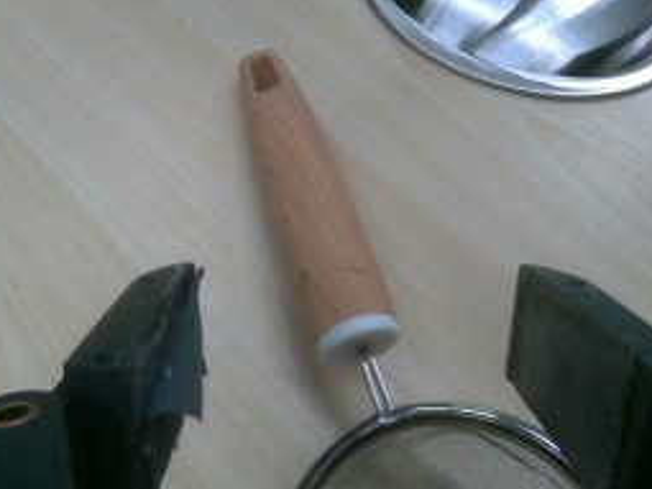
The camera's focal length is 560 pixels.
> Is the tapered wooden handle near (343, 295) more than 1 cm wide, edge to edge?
yes
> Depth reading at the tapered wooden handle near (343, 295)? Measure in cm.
13.2 cm
